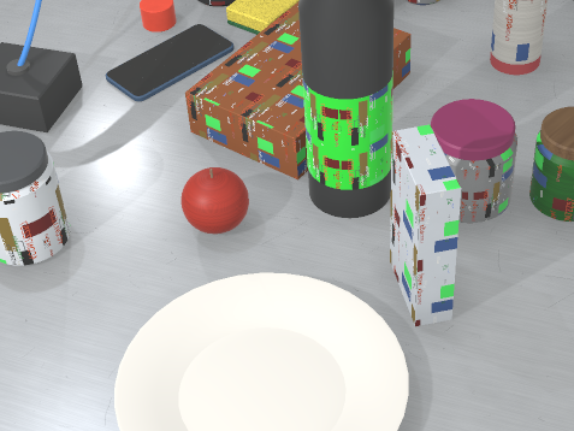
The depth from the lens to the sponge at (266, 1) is 1400 millimetres.
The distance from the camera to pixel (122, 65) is 1346 millimetres.
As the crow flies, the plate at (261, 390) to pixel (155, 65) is 520 millimetres.
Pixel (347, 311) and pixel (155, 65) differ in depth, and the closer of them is pixel (347, 311).
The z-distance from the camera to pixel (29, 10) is 1467 millimetres.
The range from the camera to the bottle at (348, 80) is 1015 millimetres.
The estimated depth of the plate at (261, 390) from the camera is 976 millimetres.
